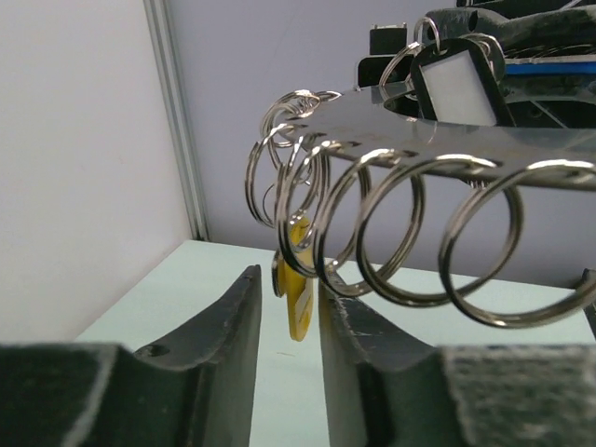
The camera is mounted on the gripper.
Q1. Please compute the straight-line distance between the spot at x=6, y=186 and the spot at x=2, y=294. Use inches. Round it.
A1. ~5 inches.

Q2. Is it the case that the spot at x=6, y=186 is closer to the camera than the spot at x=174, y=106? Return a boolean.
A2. True

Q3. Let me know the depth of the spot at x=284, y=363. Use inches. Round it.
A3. ~21 inches.

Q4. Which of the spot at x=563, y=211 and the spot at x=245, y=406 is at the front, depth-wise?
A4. The spot at x=245, y=406.

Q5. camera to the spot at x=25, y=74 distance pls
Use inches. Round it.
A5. ~19 inches.

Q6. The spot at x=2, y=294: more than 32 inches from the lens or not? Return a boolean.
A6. False

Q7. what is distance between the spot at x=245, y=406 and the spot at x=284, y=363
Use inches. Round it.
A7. ~18 inches.

